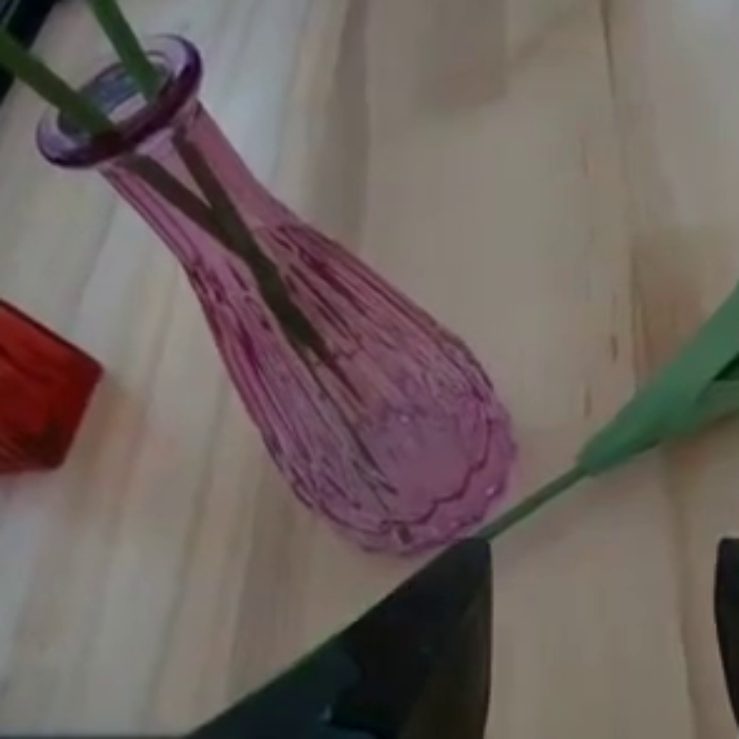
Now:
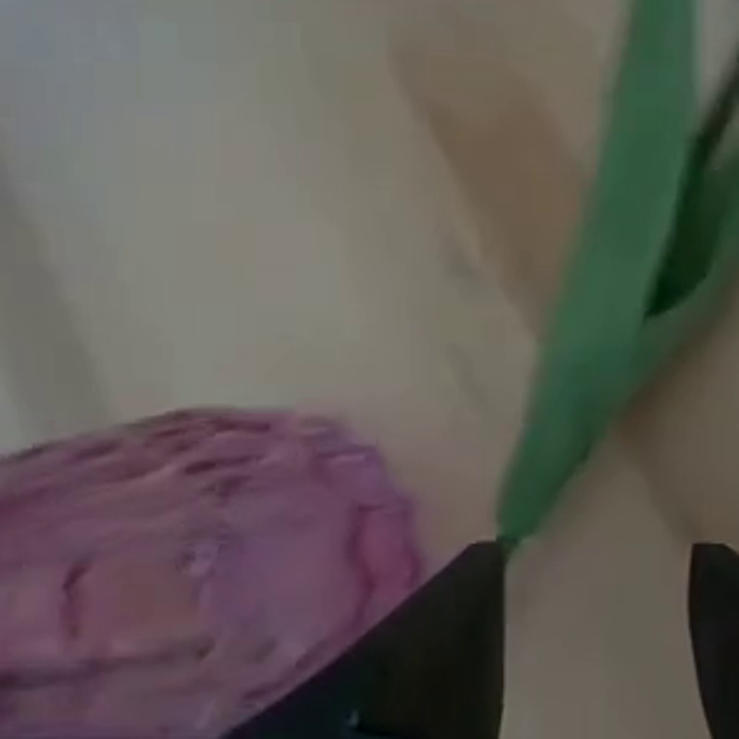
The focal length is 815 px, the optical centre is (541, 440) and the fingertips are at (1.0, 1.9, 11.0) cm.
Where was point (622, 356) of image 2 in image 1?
[690, 401]
